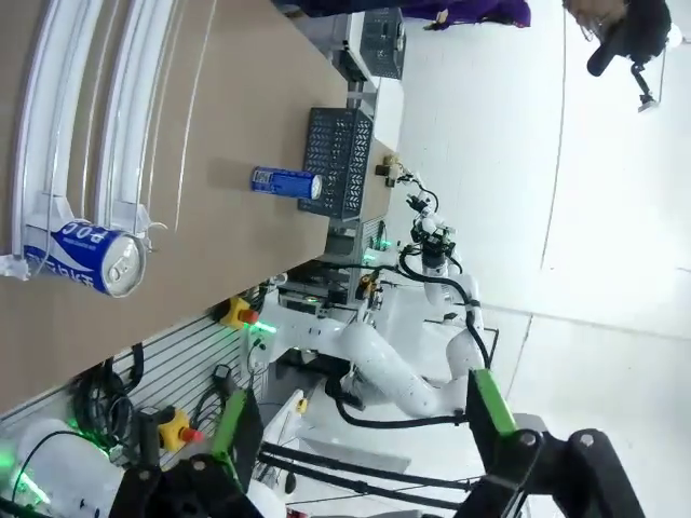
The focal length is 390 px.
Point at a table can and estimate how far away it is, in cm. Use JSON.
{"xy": [285, 181], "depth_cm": 74.1}
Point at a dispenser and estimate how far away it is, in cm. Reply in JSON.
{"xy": [61, 108], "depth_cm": 29.1}
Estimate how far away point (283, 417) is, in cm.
132.5
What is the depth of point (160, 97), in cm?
44.1
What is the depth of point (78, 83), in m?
0.301
